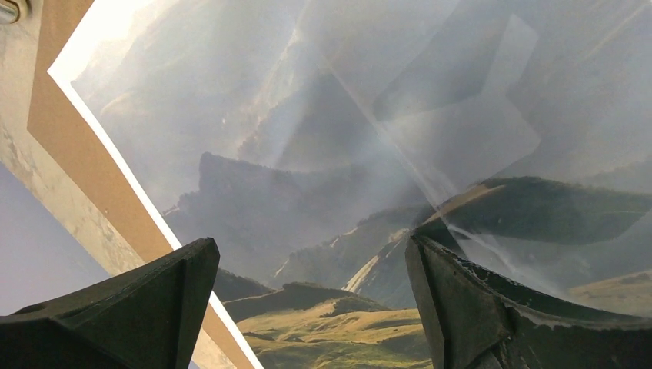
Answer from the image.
What's the depth of the spot at x=550, y=71 in this frame? Measure in centimeters. Reply in plain English.
Answer: 10.2 centimetres, roughly.
Depth reading at the spot at x=281, y=261? Measure in centimeters. Reply in plain English.
Answer: 20.7 centimetres or so.
Work out how far the spot at x=96, y=94 is from the camera's viewpoint. Measure in centimeters. Reply in plain English.
Answer: I'd say 21.4 centimetres.
